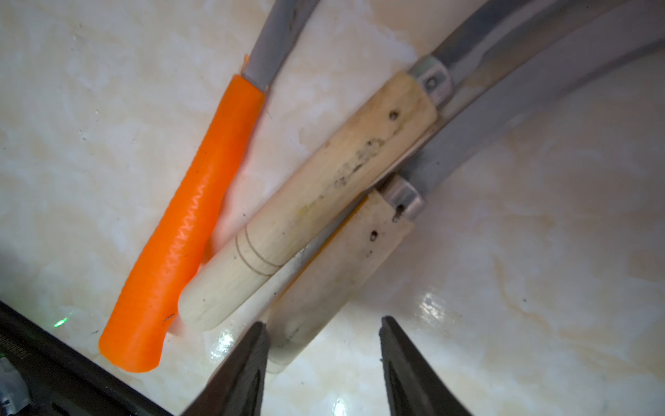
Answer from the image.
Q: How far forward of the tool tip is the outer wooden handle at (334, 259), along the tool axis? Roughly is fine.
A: ~9 millimetres.
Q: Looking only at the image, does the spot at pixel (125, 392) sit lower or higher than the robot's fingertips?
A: Lower.
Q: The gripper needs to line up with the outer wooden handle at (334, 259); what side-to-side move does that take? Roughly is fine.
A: Right by 3 millimetres.
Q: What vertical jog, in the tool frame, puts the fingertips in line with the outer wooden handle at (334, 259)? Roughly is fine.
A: Up by 29 millimetres.
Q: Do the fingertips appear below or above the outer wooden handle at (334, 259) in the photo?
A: Below.
